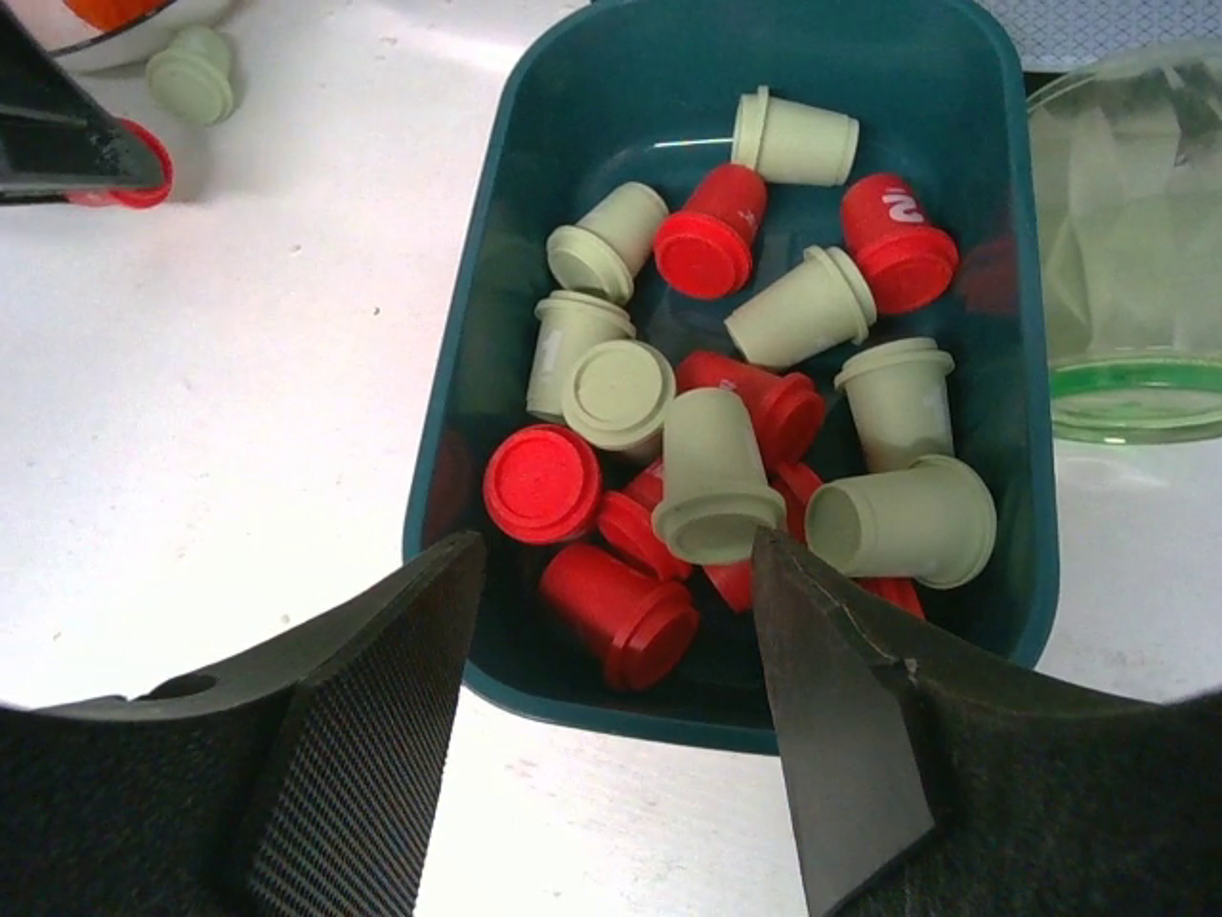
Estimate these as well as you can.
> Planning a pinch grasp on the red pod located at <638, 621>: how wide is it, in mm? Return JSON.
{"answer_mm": 29}
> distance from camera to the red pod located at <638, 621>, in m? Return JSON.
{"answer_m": 0.215}
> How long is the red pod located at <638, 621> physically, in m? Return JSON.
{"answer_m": 0.048}
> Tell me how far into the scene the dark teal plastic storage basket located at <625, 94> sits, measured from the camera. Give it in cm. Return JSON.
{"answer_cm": 28.9}
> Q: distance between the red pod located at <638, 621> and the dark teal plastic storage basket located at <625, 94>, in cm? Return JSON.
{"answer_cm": 20.2}
